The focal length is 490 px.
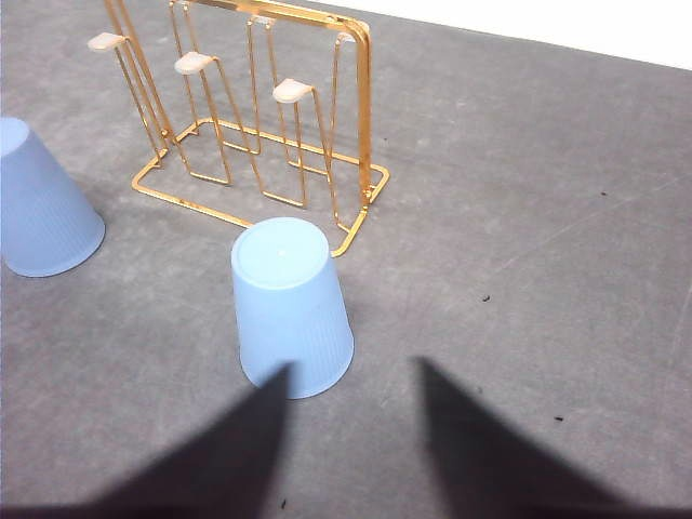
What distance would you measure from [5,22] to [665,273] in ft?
2.995

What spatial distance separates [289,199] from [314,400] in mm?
205

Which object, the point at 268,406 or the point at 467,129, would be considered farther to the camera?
the point at 467,129

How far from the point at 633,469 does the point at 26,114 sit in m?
0.676

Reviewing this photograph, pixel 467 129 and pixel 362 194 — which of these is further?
pixel 467 129

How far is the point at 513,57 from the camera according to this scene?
0.637m

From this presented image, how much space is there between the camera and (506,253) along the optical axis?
1.380ft

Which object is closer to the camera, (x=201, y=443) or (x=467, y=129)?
(x=201, y=443)

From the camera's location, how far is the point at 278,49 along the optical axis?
65.8 centimetres

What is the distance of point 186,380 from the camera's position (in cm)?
34.6

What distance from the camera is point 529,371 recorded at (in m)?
0.349

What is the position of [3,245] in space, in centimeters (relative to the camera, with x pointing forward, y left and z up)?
(38.7, 27.8, 1.0)

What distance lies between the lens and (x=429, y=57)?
2.097 ft

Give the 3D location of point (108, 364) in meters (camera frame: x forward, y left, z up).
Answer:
(0.354, 0.177, -0.077)

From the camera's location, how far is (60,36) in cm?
68.7

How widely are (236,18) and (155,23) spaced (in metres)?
0.116

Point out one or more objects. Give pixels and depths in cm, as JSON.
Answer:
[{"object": "rack", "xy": [364, 120], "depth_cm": 37.9}]

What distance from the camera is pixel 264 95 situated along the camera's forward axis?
1.918 feet
